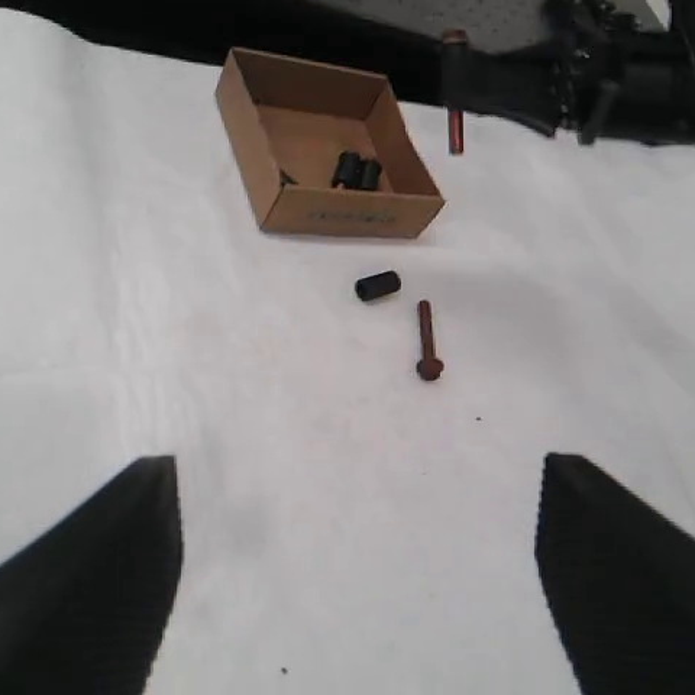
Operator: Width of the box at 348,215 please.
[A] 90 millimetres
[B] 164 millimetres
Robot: B
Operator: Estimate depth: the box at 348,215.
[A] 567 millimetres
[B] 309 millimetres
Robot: A
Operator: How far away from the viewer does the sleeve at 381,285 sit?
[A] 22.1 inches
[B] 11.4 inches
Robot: A
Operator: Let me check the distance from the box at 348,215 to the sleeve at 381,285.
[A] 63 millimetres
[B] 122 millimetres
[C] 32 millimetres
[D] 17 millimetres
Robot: A
